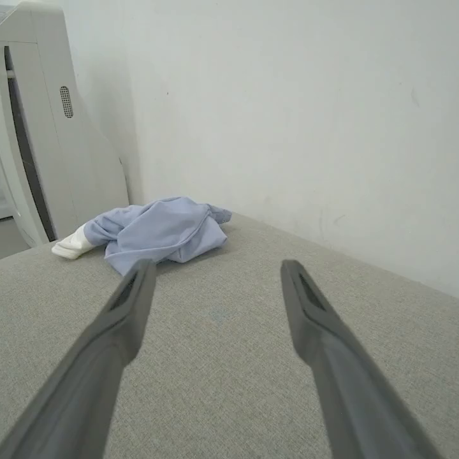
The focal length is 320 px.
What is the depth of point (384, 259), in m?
0.59
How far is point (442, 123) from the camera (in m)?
0.46
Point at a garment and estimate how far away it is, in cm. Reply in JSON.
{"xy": [166, 230], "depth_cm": 41.4}
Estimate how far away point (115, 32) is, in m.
0.99
